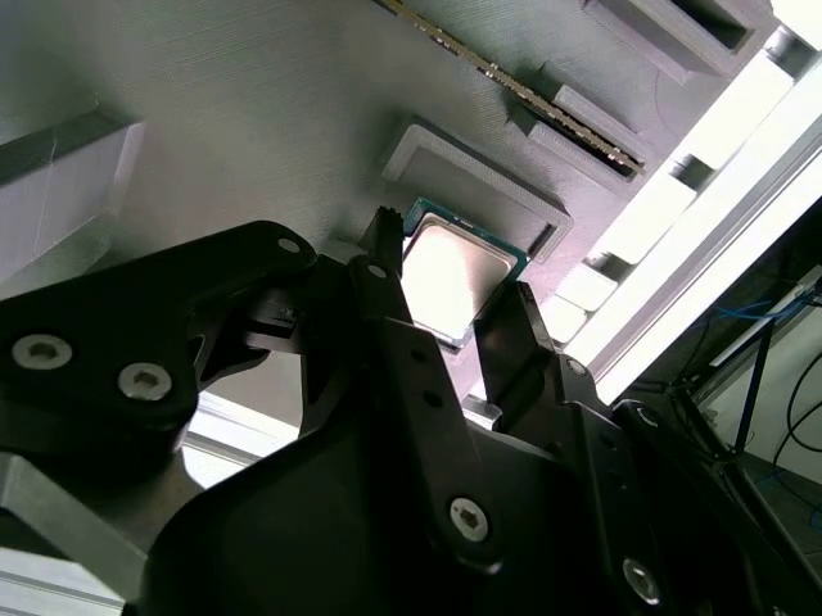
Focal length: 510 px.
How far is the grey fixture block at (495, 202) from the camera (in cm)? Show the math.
Physical size ~ 5.9 cm
Opposite edges: (392, 145), (561, 239)
Size in pixels = sqrt((561 - 392)**2 + (239 - 145)**2) = 193 px
Depth = focal length * physical size / size in pixels = 510 * 5.9 / 193 = 15.6 cm
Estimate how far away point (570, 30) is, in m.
0.137
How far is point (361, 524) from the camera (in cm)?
6.5
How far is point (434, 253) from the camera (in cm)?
15.1
